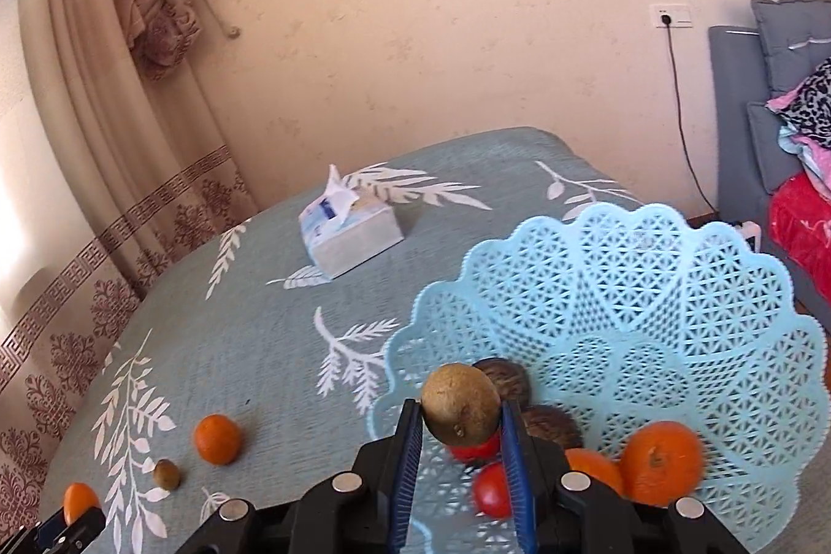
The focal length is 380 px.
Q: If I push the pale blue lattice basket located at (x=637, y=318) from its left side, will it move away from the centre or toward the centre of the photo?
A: away from the centre
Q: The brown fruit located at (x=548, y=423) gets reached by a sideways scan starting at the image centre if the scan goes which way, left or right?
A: right
